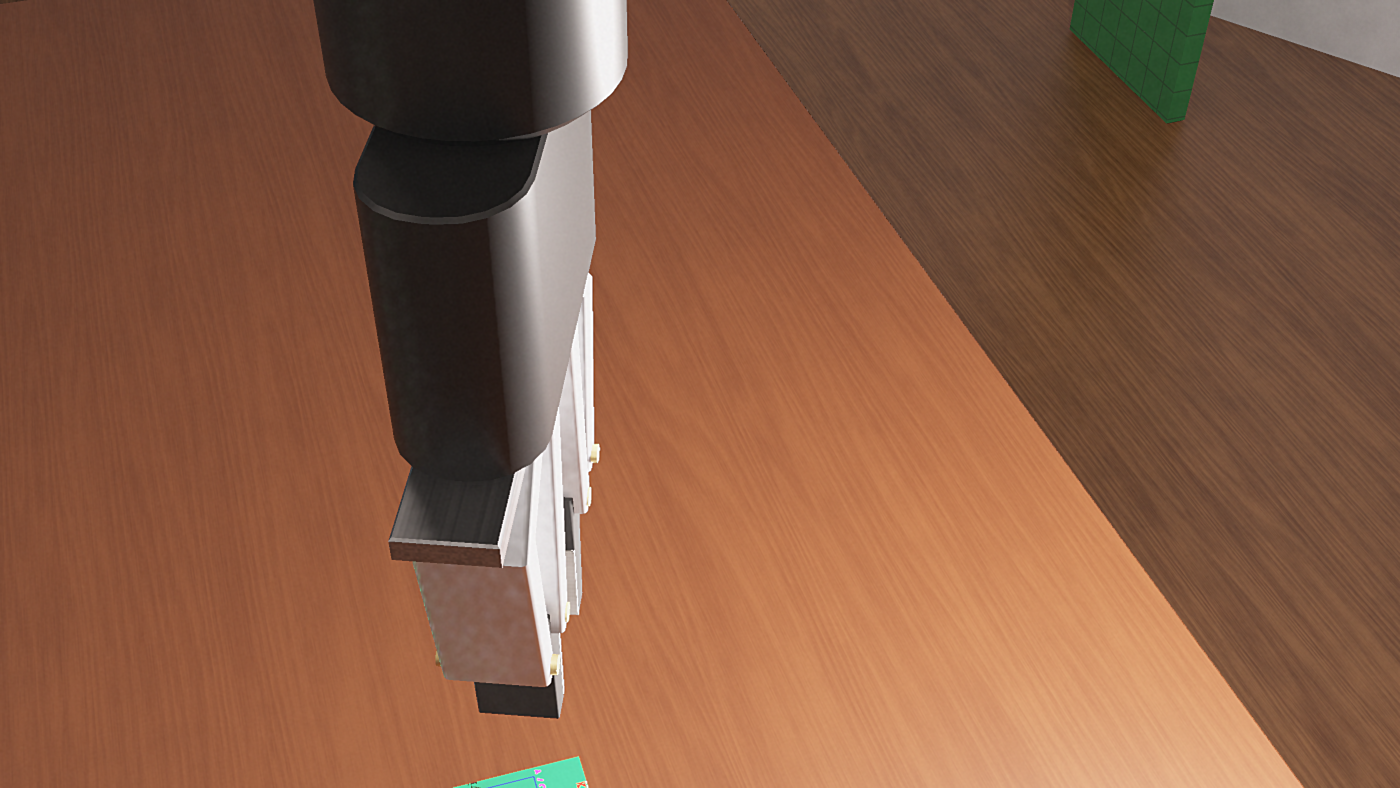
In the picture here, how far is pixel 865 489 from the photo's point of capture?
0.960m

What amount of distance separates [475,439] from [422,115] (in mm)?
60

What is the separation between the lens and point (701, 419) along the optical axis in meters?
1.005

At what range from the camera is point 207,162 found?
1211 millimetres

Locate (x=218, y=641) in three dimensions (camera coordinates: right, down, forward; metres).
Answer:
(-0.260, 0.134, 0.868)

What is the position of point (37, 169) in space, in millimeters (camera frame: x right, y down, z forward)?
(-495, -168, 1202)

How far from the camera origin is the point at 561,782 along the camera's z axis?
0.785 metres

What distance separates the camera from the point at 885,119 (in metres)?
2.631

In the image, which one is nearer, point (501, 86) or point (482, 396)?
point (501, 86)

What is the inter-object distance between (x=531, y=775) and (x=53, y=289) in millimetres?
537

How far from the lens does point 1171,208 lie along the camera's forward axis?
2452mm

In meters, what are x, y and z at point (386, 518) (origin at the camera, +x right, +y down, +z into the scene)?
(-0.183, 0.073, 0.938)

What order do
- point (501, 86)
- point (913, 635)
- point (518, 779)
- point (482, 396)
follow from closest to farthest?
point (501, 86), point (482, 396), point (518, 779), point (913, 635)

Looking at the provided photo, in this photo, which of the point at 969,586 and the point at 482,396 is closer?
the point at 482,396

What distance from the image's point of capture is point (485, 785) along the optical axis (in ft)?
2.571

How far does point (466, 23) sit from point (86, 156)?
1.059m

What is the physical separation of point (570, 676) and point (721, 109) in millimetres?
571

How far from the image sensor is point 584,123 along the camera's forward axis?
32.2 centimetres

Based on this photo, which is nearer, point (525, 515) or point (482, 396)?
point (482, 396)

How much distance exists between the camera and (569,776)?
0.788m

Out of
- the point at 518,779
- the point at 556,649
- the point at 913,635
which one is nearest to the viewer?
the point at 556,649

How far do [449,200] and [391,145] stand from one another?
0.77 inches
